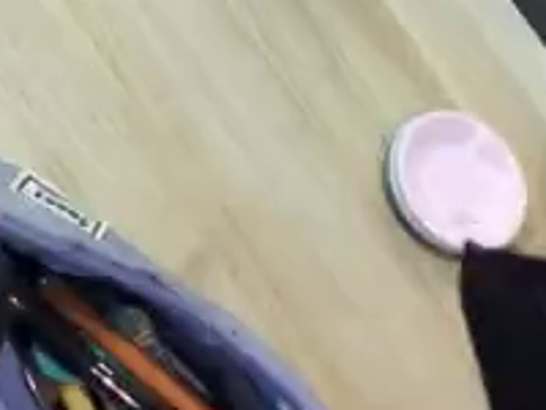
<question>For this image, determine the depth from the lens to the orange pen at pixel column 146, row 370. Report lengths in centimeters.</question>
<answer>39.5cm or so.</answer>
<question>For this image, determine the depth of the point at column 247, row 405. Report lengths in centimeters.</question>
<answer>39.2cm or so.</answer>
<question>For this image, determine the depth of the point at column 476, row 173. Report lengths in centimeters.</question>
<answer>54.1cm or so.</answer>
